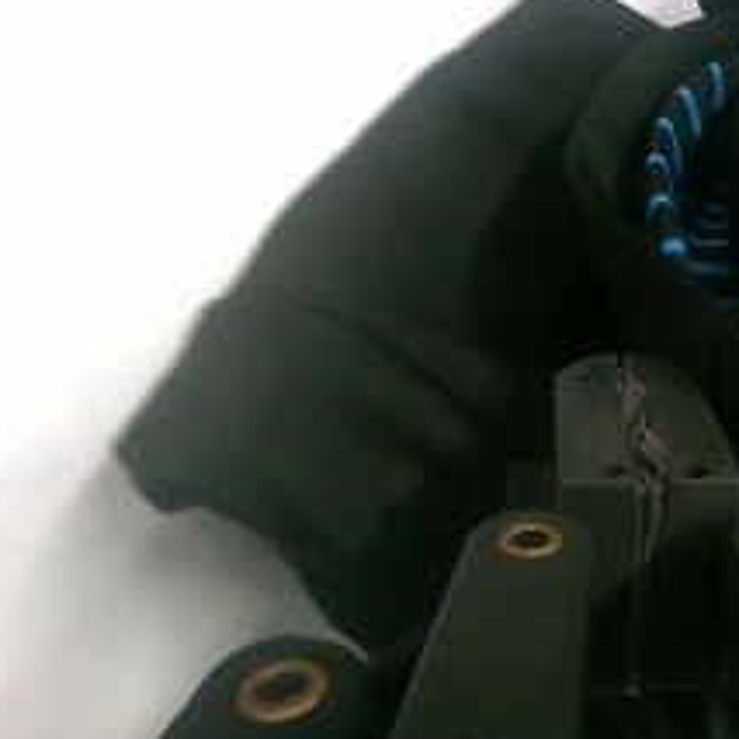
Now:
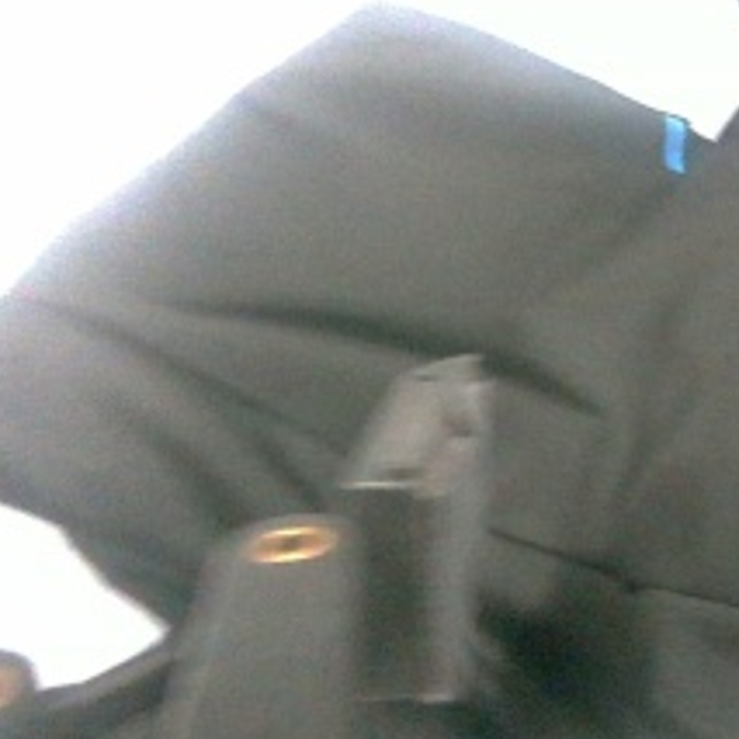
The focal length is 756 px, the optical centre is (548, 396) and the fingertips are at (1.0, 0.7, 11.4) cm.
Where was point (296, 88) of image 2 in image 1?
[482, 70]
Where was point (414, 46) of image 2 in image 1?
[584, 28]
